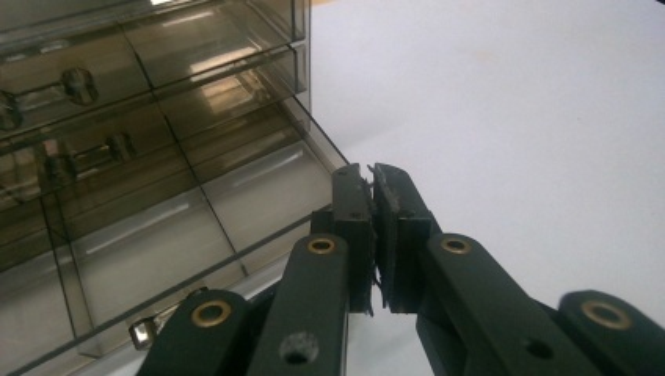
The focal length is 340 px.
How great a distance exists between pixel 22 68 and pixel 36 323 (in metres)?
0.12

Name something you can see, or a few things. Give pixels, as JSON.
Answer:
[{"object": "cabinet", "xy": [141, 157]}]

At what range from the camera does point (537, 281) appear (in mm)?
182

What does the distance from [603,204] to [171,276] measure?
261 millimetres

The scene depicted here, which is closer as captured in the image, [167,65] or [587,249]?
[167,65]

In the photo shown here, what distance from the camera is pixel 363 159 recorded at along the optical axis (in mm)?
225

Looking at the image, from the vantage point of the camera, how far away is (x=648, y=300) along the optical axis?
0.594ft

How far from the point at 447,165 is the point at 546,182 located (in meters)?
0.07

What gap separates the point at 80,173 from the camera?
0.488 feet

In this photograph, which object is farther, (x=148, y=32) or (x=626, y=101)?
(x=626, y=101)

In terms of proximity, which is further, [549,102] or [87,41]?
[549,102]

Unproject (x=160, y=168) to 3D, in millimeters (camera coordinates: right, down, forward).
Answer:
(-106, -12, 208)

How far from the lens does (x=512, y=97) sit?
0.27 m

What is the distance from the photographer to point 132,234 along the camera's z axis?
18.6cm

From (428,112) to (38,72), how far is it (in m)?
0.22

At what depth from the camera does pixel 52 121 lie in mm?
131

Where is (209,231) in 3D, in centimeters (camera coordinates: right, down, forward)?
(-6.9, 2.4, 18.9)

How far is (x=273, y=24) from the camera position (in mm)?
162
